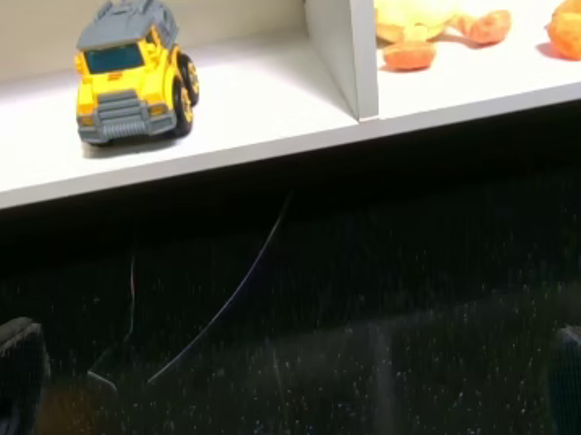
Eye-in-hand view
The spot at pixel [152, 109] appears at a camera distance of 11.0 in.
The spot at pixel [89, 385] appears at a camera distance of 11.5 in.
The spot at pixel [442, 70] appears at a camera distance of 13.2 in.
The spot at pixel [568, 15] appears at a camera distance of 12.5 in.
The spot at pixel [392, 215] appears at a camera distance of 15.3 in.
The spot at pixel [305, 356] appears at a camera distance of 11.5 in.
